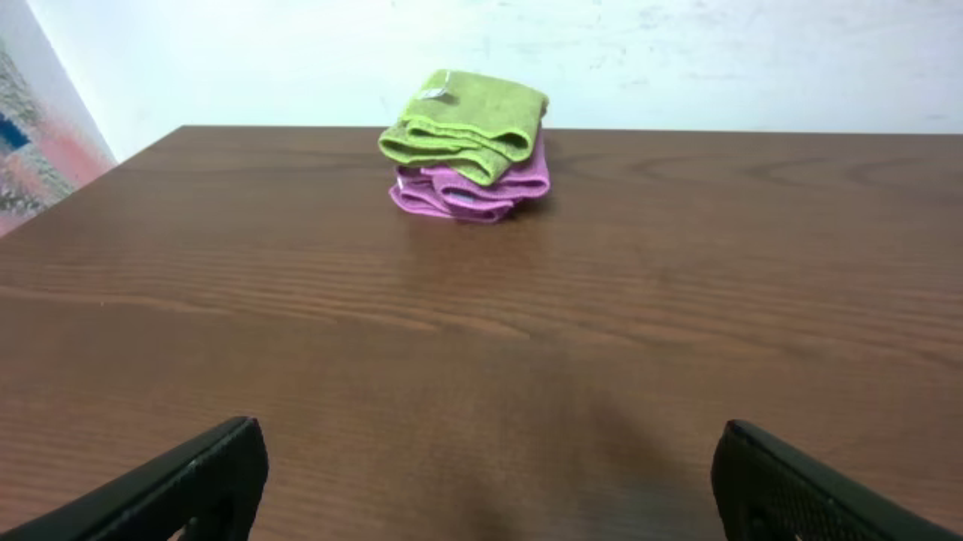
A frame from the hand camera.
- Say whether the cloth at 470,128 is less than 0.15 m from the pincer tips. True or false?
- False.
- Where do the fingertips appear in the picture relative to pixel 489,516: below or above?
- Above.
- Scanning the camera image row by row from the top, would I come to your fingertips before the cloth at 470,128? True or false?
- False.
